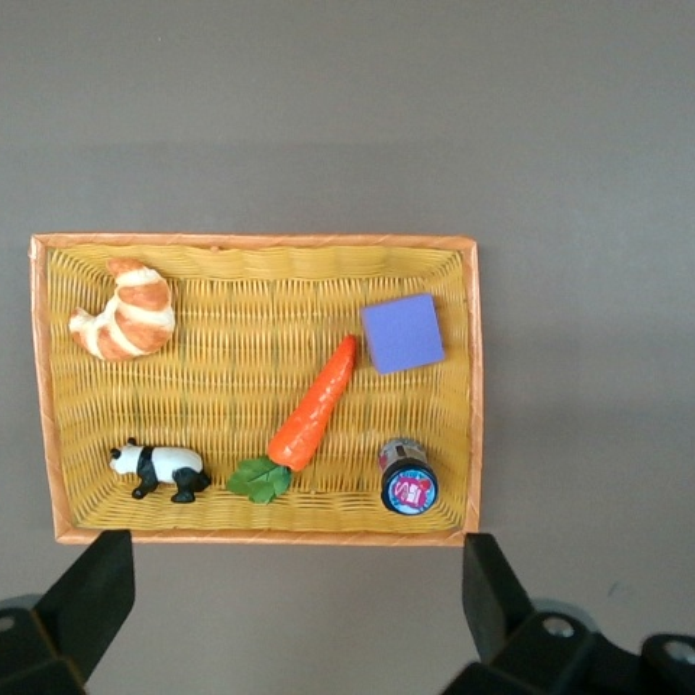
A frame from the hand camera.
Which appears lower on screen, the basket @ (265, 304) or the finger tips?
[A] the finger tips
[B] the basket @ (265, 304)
[A]
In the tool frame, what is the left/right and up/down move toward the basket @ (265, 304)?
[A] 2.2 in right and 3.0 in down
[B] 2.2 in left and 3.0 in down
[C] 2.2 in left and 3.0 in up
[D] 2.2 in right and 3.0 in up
[C]
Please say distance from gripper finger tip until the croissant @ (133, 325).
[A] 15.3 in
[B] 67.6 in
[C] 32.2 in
[A]
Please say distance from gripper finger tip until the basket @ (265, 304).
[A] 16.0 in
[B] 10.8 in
[A]
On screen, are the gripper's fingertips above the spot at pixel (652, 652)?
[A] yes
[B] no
[A]
